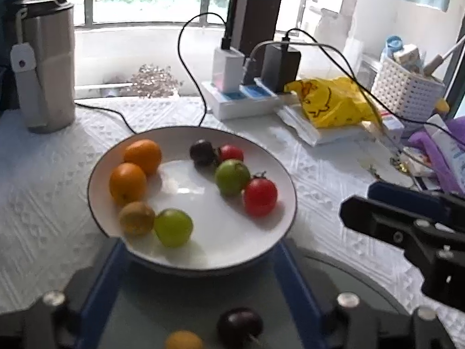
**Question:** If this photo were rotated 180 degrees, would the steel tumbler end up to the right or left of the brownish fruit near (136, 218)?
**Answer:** Right

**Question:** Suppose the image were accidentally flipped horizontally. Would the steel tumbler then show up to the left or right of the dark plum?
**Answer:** Right

